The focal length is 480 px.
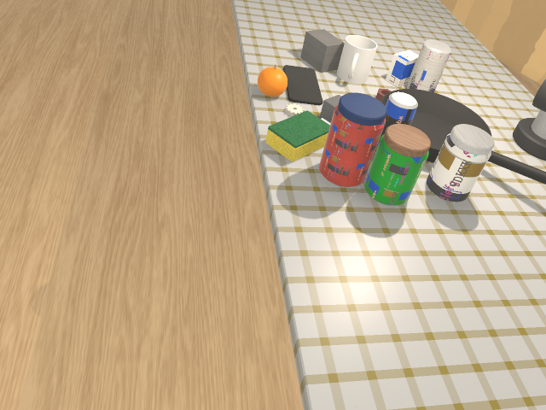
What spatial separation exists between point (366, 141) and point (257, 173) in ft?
4.432

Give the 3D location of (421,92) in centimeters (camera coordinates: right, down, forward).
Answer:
(33.7, -25.4, 107.0)

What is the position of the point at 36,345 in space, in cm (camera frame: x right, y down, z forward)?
(-65.4, 38.9, 138.3)

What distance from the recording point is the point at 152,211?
1.835 m

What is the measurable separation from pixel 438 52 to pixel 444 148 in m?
0.350

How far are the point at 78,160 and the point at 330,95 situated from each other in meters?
1.284

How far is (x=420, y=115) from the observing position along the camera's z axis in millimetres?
1067

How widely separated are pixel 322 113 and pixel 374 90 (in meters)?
0.213

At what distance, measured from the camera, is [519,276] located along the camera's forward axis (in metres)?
0.740

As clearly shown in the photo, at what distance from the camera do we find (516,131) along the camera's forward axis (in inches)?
41.54

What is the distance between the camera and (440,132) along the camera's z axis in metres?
1.025

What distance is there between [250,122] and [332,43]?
1292 mm

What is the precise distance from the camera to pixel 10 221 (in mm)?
1697

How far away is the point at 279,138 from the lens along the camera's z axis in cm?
86.2

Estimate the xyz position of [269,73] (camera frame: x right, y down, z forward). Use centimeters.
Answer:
(-0.7, -26.7, 98.6)

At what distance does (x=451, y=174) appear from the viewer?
2.673ft

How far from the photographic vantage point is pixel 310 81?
1089 millimetres
